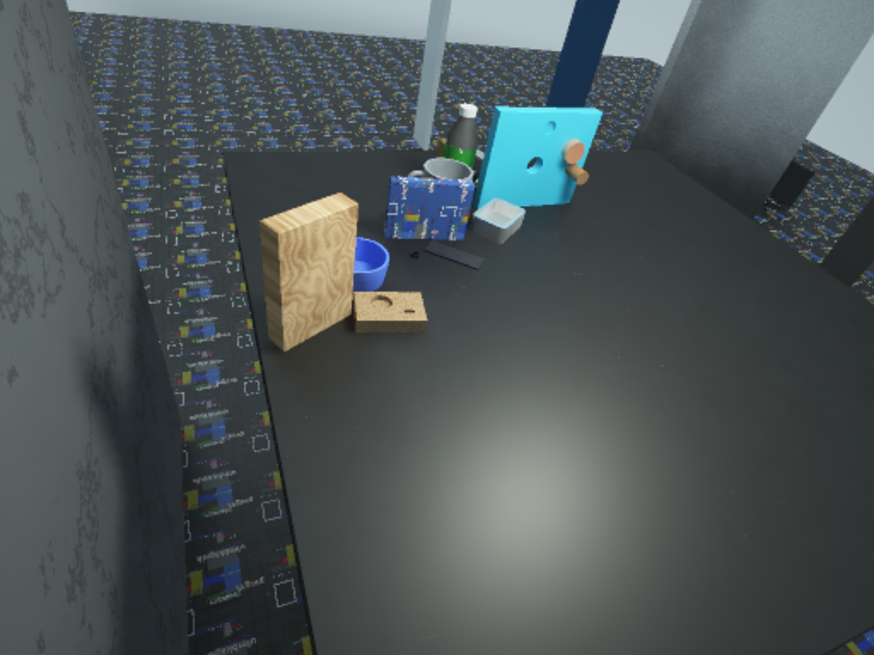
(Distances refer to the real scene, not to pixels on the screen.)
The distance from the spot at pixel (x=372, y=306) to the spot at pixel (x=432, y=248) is 19.4 centimetres.
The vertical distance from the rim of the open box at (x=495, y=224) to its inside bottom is 2.4 centimetres.
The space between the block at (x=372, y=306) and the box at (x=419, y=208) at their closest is 16.5 centimetres.
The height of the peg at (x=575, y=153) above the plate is 1.6 centimetres.
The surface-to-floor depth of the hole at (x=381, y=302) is 0.8 centimetres.
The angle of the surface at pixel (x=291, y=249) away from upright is 0°.
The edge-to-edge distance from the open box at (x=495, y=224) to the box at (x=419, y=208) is 2.6 centimetres.
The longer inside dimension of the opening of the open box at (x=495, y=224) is 8.0 centimetres.
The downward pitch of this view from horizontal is 41°.
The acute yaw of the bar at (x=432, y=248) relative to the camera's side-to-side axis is 21°.
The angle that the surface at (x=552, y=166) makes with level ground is 90°.
